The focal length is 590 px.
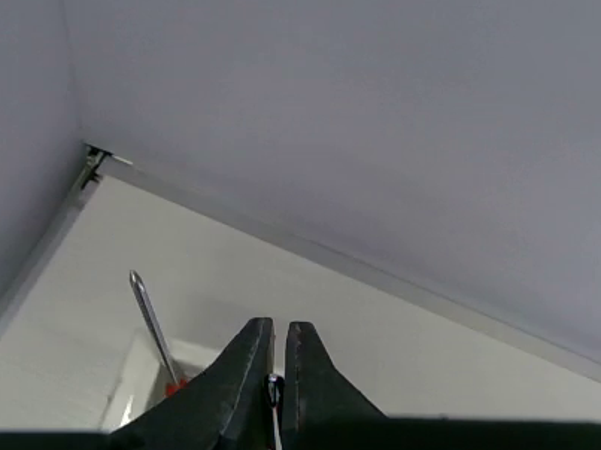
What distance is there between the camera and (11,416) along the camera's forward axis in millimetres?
383

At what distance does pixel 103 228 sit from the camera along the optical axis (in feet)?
1.54

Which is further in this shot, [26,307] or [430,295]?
[430,295]

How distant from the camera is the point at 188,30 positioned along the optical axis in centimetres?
37.3

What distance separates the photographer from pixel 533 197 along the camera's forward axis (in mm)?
385

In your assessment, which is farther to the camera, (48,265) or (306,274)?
(306,274)

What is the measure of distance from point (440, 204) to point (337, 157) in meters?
0.08

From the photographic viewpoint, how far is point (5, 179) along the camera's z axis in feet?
1.36

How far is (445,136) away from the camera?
370 mm

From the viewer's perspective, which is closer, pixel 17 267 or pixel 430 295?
pixel 17 267

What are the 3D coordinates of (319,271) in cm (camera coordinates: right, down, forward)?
(1.6, 4.0, 49.3)

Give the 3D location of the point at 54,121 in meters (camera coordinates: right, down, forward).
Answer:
(-0.188, -0.079, 0.451)

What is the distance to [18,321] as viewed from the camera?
0.42 meters

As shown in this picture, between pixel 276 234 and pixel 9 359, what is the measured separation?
22.9 cm

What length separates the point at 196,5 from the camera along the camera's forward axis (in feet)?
1.16

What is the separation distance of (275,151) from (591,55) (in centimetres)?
21.8

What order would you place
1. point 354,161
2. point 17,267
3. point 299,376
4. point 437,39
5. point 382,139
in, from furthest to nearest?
point 17,267 → point 354,161 → point 382,139 → point 437,39 → point 299,376

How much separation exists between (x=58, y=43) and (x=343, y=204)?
236 mm

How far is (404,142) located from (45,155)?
276mm

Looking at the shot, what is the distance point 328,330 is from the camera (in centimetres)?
46.7

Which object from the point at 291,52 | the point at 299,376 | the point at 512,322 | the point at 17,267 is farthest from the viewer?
the point at 512,322

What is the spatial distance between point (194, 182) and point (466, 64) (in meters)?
0.26

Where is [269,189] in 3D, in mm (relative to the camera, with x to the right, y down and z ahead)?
(-25, -28, 475)
